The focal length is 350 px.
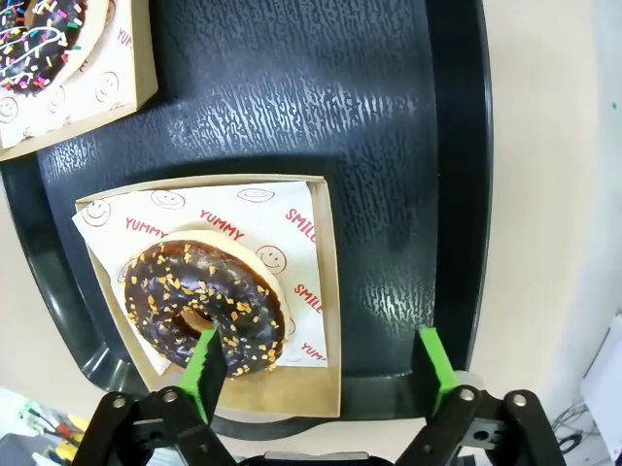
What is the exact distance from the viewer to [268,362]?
7.01 inches

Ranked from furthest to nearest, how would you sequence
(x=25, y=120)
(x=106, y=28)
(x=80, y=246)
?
(x=80, y=246) → (x=25, y=120) → (x=106, y=28)

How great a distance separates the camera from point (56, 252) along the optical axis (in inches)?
8.24

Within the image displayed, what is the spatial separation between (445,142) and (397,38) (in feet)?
0.18

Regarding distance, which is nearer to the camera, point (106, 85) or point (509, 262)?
point (106, 85)

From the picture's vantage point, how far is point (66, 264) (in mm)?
216

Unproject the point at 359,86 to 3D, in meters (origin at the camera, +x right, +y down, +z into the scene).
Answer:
(0.022, -0.072, 0.152)

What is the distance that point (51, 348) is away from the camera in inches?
10.98

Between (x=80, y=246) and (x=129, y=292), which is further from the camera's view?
(x=80, y=246)

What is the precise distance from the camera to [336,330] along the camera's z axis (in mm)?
176

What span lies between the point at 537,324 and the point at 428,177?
5.20 inches

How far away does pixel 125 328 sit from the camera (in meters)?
0.19

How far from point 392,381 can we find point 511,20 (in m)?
0.23

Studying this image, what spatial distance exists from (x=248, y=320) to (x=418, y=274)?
3.71 inches

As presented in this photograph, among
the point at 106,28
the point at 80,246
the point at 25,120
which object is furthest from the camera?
the point at 80,246

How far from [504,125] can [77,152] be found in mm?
244

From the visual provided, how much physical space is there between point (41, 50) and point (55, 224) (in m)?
0.13

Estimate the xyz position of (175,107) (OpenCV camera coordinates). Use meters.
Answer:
(-0.071, -0.070, 0.165)

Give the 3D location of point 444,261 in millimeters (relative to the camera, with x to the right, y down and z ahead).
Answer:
(71, 11, 178)

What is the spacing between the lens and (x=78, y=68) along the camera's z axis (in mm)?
149

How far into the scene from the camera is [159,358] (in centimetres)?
20.9

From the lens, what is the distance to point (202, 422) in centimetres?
8.4

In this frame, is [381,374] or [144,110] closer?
[144,110]
